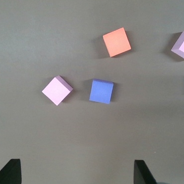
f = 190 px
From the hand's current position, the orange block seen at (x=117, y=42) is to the right.
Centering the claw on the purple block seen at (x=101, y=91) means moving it 4 cm right and 5 cm up.
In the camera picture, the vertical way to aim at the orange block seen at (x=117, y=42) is up.
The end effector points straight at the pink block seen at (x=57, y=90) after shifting 8 cm left and 5 cm up.
